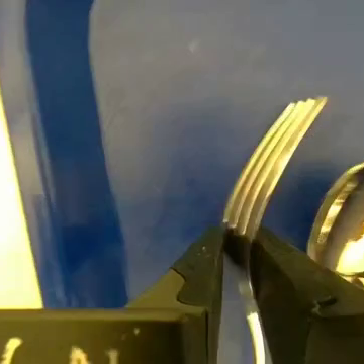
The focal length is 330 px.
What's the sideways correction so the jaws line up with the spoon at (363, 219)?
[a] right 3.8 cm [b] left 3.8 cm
a
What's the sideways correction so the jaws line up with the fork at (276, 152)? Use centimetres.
Right 1.4 cm
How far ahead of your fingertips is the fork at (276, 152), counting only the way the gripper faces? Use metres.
0.011 m
